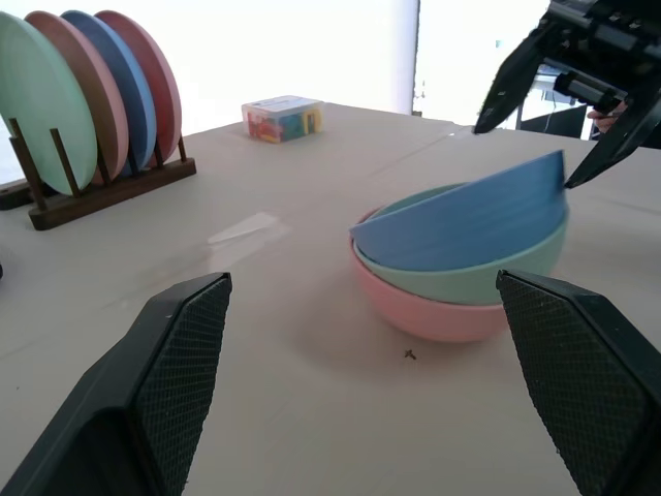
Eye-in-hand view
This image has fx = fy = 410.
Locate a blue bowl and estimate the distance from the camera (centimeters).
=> <465, 222>, 21.3 cm
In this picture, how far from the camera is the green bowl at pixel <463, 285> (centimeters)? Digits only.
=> 22.3
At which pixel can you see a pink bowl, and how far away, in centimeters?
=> <418, 315>, 24.4 cm
